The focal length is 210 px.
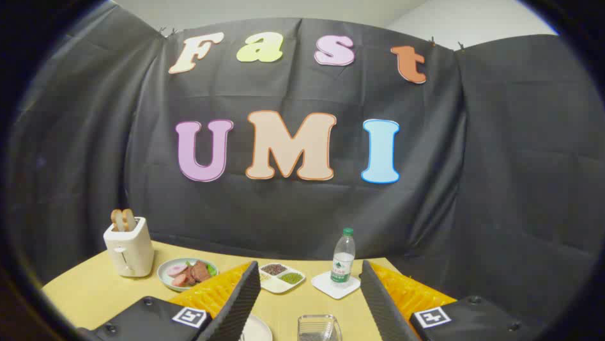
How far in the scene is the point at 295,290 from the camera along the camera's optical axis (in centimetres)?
53.7

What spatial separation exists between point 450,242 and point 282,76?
3.885ft

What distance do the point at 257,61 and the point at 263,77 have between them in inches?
4.10

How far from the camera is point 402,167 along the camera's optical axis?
0.80 m

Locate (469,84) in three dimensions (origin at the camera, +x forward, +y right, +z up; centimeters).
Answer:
(70.5, 80.8, 51.7)

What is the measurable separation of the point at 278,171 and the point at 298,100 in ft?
1.09

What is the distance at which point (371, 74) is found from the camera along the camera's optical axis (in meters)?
0.78

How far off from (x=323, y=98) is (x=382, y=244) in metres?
0.74

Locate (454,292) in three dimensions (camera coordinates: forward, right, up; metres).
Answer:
(0.646, 0.743, -0.673)

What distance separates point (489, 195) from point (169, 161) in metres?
1.41

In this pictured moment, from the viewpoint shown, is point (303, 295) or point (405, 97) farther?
point (405, 97)

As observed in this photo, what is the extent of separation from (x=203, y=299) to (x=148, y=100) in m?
1.15

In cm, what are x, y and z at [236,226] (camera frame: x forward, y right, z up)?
(81.9, -27.9, -26.1)

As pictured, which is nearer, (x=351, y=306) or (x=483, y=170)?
(x=351, y=306)

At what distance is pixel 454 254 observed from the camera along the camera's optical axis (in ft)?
2.44

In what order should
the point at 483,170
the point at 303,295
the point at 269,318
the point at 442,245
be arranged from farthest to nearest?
the point at 442,245
the point at 483,170
the point at 303,295
the point at 269,318

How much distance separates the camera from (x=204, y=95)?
80.3 cm

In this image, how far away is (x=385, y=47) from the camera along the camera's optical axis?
777mm

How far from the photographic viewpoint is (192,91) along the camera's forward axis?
802 millimetres

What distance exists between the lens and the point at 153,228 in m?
0.82

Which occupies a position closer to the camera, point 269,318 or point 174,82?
point 269,318

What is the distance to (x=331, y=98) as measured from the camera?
79.3 cm

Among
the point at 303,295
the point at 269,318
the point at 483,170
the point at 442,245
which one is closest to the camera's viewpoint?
the point at 269,318
